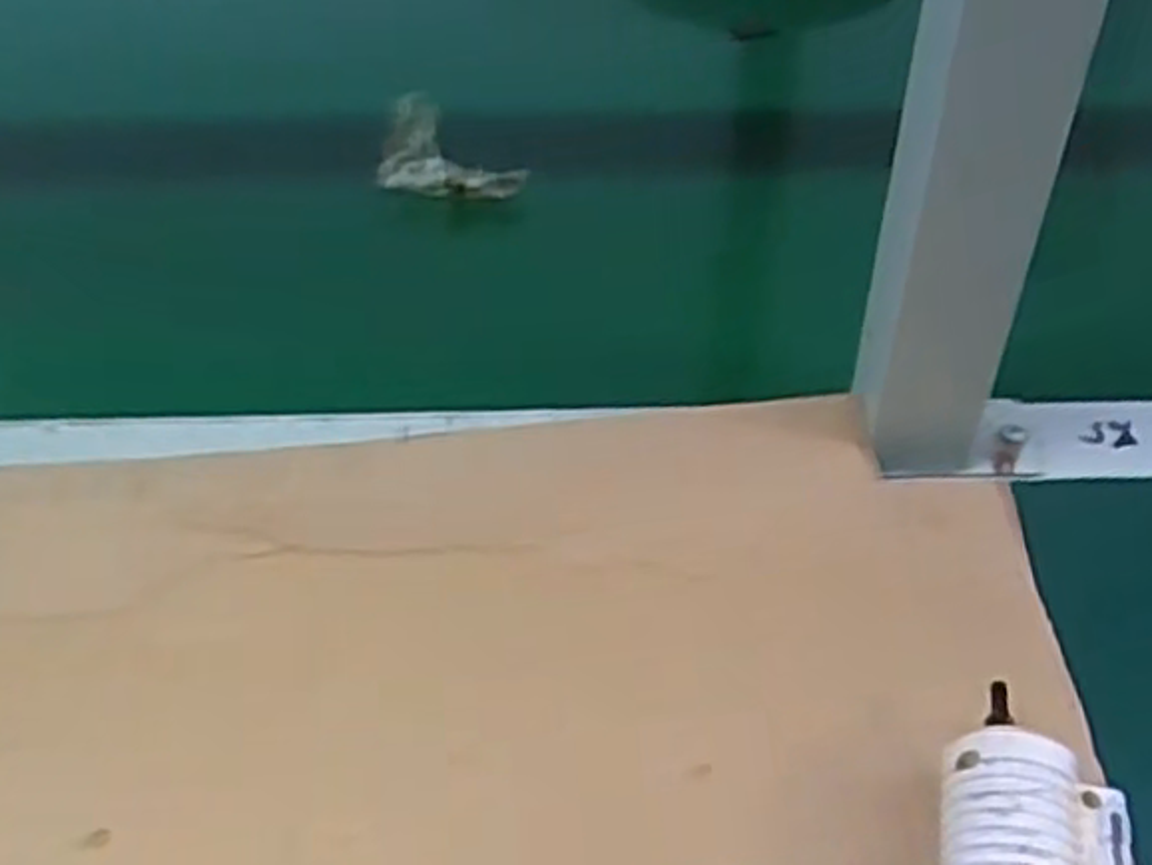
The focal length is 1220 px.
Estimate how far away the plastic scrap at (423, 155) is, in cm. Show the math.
Endpoints: (376, 171), (529, 171)
Actual span ≈ 7.5 cm
Span in pixels = 529 − 376 = 153 px
Distance = focal length × actual span ÷ span in pixels = 1220 × 7.5 ÷ 153 = 59.8 cm
